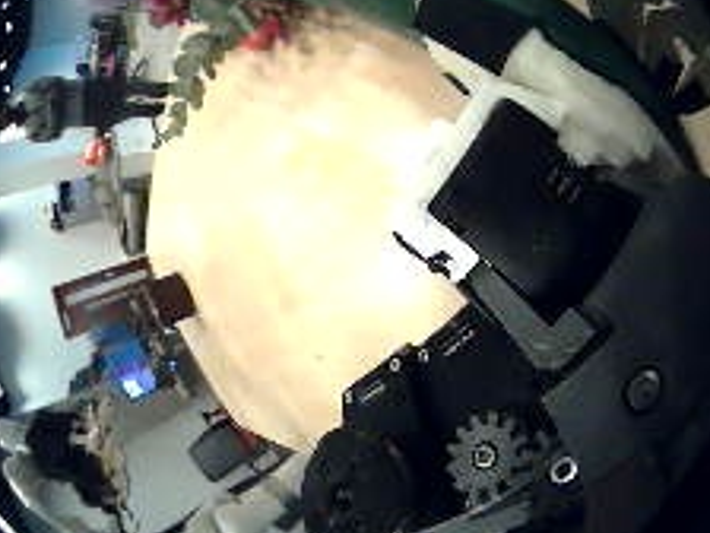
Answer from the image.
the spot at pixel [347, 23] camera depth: 119mm.
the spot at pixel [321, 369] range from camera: 287mm.
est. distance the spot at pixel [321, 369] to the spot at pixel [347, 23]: 349mm.
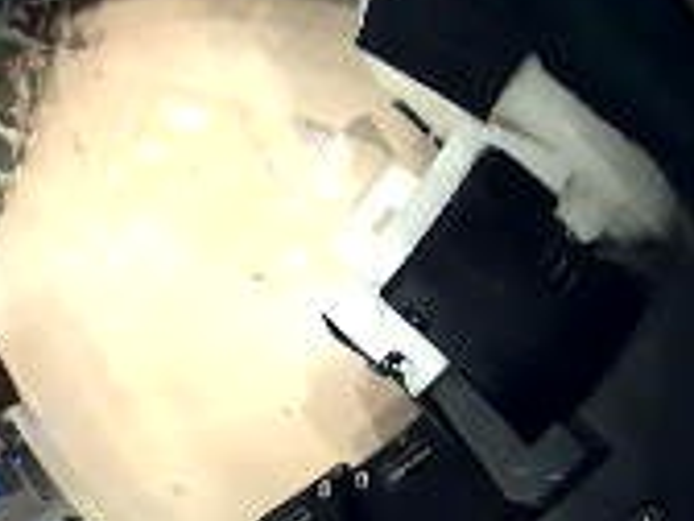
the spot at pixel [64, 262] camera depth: 123mm.
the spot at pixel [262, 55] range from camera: 74mm.
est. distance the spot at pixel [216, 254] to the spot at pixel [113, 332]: 90mm.
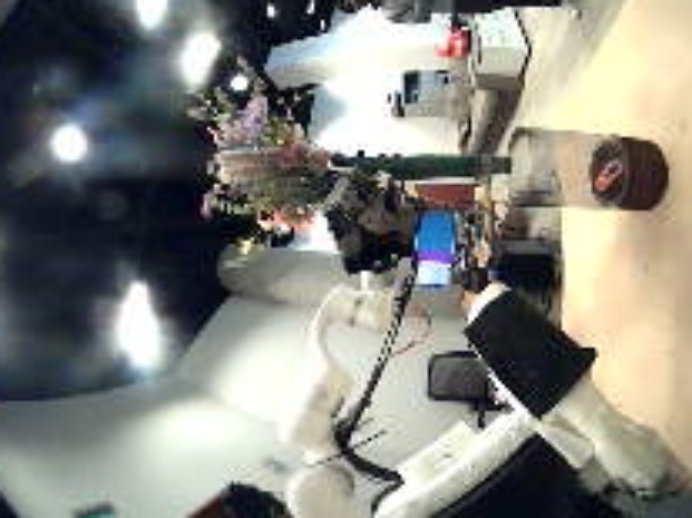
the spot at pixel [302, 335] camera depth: 2646mm.
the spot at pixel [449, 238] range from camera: 1880mm.
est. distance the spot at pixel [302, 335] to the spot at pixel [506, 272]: 2099mm.
